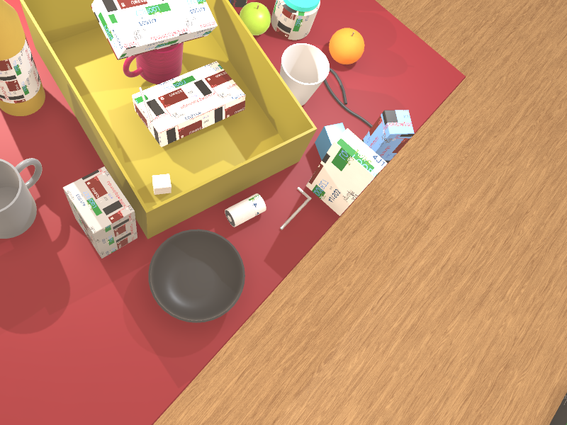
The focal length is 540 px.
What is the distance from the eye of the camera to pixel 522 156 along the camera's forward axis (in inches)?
87.90

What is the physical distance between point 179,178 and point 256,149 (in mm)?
146

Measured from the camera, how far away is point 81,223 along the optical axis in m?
0.801

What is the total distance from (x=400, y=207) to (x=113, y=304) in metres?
1.403

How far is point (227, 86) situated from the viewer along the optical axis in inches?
36.58

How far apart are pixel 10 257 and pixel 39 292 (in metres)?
0.070

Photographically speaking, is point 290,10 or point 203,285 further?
point 290,10

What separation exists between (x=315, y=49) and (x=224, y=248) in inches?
15.33

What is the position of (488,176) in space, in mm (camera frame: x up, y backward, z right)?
(144, -2158, 823)

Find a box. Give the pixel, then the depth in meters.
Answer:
[102,211], 0.734 meters

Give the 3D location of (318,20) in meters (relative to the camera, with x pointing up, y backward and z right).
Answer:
(0.389, -1.092, 0.071)

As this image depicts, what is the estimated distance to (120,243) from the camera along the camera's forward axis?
0.824 m

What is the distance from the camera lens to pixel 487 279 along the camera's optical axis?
6.535ft

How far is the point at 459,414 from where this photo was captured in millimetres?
1789

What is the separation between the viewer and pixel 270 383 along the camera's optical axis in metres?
1.694

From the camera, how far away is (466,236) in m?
2.038

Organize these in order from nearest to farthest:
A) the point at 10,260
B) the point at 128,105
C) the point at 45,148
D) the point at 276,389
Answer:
1. the point at 10,260
2. the point at 45,148
3. the point at 128,105
4. the point at 276,389

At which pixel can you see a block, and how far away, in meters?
[161,184], 0.865 meters

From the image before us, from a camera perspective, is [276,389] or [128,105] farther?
[276,389]
